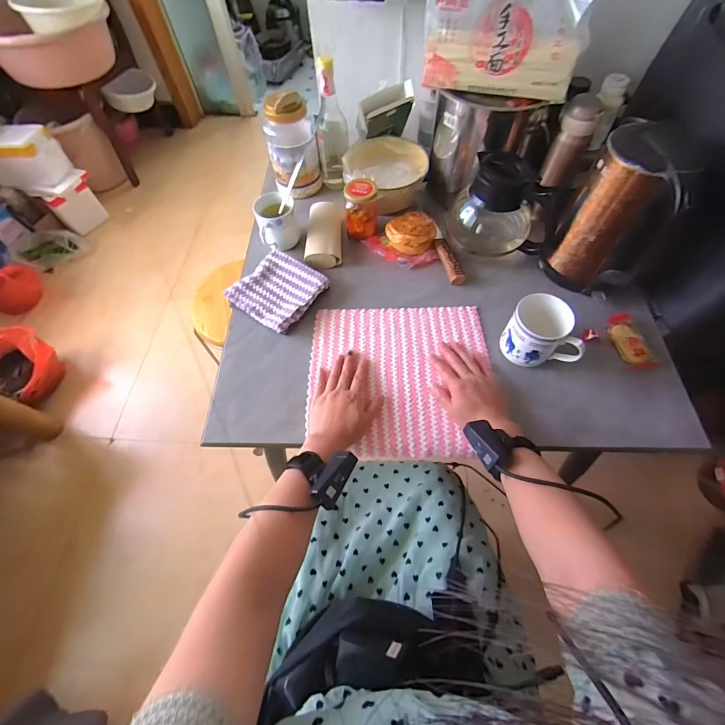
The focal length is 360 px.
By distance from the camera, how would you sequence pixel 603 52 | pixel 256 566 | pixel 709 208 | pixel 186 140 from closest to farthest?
pixel 256 566
pixel 709 208
pixel 603 52
pixel 186 140

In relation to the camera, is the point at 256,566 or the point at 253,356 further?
the point at 253,356

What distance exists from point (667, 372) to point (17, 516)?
5.436 feet

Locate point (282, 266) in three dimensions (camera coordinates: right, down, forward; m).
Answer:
(-0.156, -0.186, 0.697)

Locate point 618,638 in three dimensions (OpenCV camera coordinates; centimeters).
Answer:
(18.0, 19.4, 25.3)

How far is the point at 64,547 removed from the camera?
1021 mm

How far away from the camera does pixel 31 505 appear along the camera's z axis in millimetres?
1088

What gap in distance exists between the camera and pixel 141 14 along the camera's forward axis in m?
1.597

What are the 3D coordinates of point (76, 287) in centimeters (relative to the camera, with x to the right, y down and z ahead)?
(-118.5, -31.0, 149.1)

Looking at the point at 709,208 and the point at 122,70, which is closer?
the point at 709,208

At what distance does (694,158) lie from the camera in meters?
0.554

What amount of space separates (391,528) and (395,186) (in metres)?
0.635

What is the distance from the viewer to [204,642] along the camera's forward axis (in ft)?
0.976

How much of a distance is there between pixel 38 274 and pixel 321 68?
1496 millimetres

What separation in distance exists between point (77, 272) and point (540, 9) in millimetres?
1771

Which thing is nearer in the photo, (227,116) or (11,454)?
(11,454)

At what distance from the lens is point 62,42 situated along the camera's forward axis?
1397mm

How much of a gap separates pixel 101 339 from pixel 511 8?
1538mm

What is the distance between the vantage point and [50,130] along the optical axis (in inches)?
55.77

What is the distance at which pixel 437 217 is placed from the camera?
840mm

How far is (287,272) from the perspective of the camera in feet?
2.263

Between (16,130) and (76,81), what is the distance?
0.321m

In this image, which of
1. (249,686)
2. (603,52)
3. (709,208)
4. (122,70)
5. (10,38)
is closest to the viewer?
(249,686)
